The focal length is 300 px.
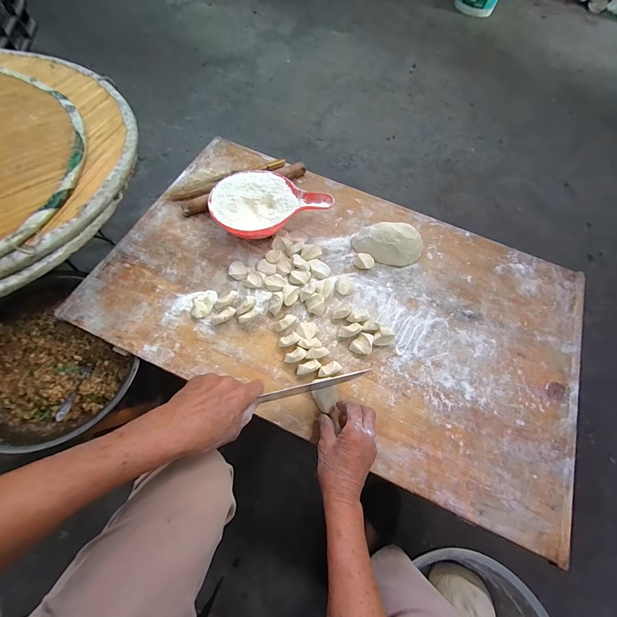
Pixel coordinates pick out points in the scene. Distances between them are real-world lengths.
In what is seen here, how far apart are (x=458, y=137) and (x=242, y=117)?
0.976 m

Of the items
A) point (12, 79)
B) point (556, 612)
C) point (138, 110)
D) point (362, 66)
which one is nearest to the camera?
point (12, 79)

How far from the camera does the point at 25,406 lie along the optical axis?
554 millimetres

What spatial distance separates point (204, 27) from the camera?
1.496m

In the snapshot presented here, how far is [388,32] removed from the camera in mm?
1706

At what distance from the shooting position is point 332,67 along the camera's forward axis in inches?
59.95

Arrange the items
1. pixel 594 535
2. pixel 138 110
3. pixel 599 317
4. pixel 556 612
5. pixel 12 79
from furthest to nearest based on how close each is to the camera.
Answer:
pixel 138 110
pixel 599 317
pixel 594 535
pixel 556 612
pixel 12 79

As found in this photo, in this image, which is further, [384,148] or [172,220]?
[384,148]

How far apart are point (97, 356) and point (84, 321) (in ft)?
0.264

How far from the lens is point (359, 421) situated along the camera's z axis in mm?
411

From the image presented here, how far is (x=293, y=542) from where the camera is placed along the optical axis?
0.684 meters

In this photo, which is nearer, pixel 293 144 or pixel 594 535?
pixel 594 535

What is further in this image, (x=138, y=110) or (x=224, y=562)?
(x=138, y=110)

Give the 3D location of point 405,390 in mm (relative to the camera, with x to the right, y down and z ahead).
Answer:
(164, 139, 506)

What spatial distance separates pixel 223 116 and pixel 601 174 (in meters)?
1.697

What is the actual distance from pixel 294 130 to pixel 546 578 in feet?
5.310

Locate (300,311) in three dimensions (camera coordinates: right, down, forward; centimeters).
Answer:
(-1.6, 0.6, 55.8)

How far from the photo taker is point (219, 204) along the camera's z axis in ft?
1.880

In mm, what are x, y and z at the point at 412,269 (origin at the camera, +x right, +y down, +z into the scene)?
(213, -80, 611)

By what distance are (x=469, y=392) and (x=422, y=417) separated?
9.9cm

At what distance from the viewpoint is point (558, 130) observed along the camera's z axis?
1.449 m

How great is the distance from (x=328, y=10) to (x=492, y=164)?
1.310 meters

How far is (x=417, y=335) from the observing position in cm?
55.1
